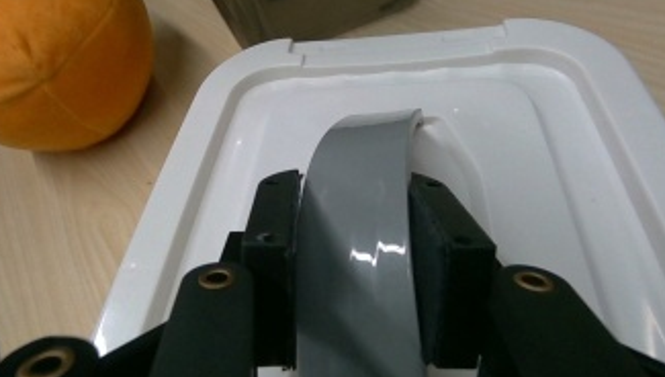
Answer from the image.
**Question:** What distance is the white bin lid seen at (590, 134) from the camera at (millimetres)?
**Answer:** Depth: 144 mm.

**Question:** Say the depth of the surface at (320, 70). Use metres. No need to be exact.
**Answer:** Close to 0.18 m.

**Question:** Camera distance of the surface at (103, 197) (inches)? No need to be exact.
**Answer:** About 10 in.

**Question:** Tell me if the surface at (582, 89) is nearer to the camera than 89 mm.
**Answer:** No

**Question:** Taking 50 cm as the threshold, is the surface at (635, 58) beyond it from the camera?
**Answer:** No

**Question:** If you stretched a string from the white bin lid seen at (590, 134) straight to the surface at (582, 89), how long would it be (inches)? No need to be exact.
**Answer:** roughly 1 in

